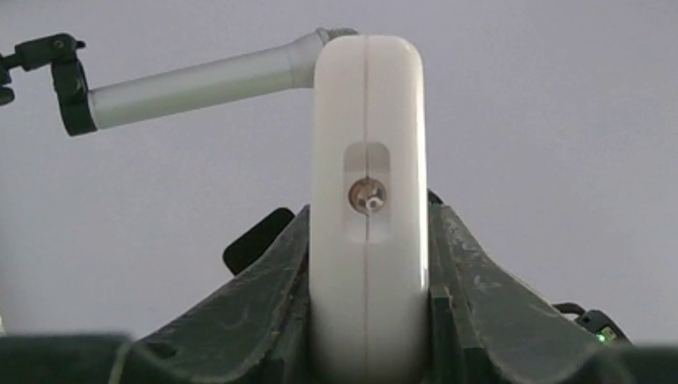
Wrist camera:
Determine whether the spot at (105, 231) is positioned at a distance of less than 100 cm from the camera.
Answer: yes
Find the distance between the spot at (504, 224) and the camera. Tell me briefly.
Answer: Roughly 86.7 cm from the viewpoint.
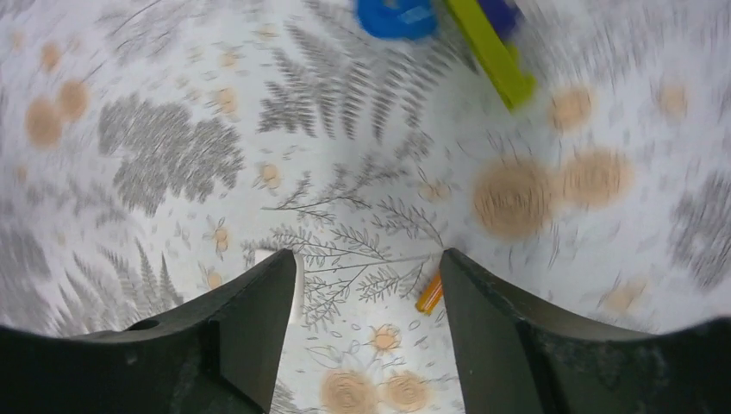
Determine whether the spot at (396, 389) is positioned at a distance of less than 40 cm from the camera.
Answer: yes
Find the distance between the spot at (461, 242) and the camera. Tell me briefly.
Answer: Roughly 22.0 cm from the viewpoint.
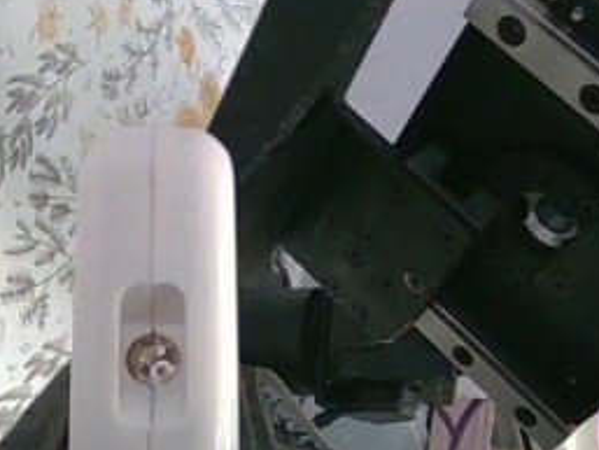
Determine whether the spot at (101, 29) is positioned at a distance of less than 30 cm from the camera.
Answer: no
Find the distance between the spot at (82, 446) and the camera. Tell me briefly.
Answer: Roughly 9.4 cm from the viewpoint.
